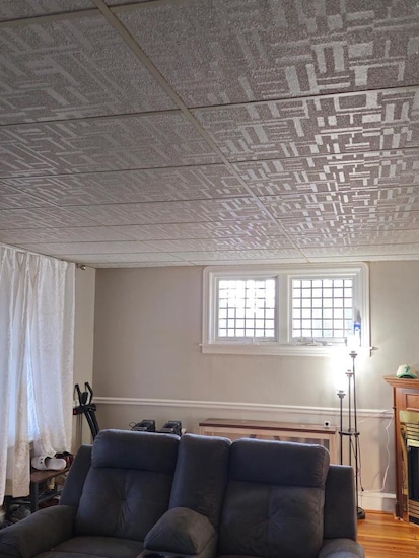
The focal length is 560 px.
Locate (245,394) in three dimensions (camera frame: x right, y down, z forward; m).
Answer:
(0.38, 1.22, 5.83)

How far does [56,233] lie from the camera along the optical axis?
13.8 ft

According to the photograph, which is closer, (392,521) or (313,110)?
(313,110)

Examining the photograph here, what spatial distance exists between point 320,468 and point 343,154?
6.19ft

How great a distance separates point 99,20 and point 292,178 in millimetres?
1473

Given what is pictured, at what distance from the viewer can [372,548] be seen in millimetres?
4399

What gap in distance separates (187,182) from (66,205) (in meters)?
0.90

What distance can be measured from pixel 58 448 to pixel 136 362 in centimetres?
136

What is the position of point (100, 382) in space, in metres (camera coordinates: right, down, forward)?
(-1.23, 1.18, 6.27)

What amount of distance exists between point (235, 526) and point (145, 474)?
67 centimetres

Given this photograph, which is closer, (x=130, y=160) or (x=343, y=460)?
(x=130, y=160)

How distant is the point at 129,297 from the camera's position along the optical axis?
6.27 m

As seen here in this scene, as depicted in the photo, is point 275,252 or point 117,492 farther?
point 275,252

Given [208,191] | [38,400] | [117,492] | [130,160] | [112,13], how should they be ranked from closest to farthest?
[112,13] → [130,160] → [208,191] → [117,492] → [38,400]

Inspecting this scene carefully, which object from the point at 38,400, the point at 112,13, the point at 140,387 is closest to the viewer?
the point at 112,13

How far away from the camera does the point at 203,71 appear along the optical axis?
162 cm

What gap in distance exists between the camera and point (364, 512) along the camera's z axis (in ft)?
17.2

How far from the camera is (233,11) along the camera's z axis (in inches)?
51.7

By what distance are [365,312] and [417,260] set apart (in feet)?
2.34

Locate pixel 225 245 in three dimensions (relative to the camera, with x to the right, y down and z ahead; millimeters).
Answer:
(137, -283, 4673)

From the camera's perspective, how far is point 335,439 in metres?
5.41

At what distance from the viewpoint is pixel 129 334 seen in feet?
20.5

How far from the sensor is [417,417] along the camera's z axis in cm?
498
